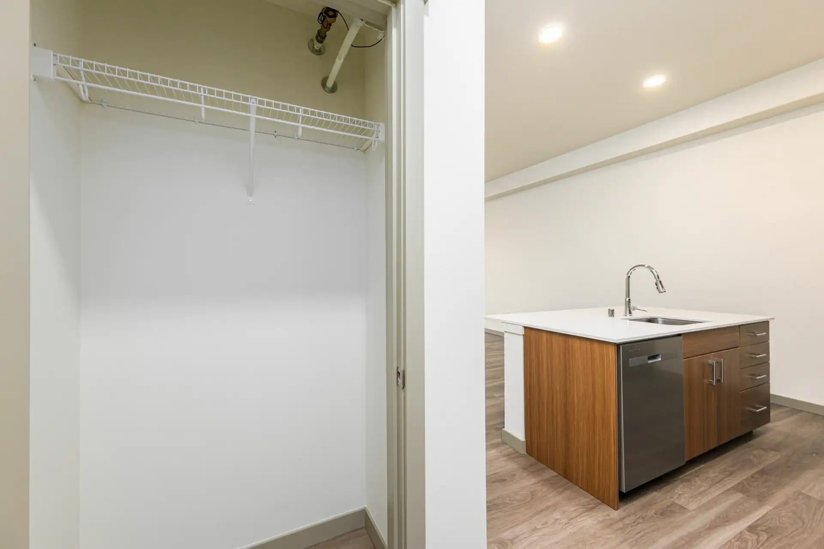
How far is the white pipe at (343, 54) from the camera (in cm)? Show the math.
Endpoints: (358, 17), (327, 92)
Real size ≈ 30.8 cm
Size in pixels = √((358 − 327)² + (92 − 17)²) = 81 px
Focal length ≈ 350 px
Depth = focal length × real size / size in pixels = 350 × 30.8 / 81 = 133.1 cm
